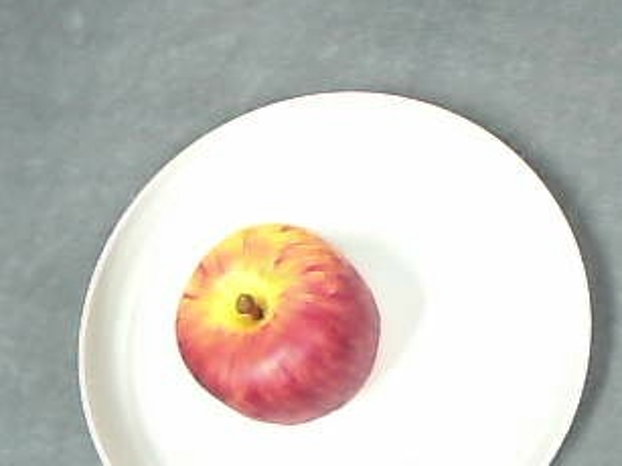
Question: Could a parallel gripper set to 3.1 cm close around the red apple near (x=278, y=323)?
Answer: no

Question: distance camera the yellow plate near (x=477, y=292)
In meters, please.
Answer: 0.372 m

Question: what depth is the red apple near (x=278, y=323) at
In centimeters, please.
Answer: 31.2 cm

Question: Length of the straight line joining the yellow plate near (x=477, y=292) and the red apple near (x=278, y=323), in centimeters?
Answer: 9.7 cm

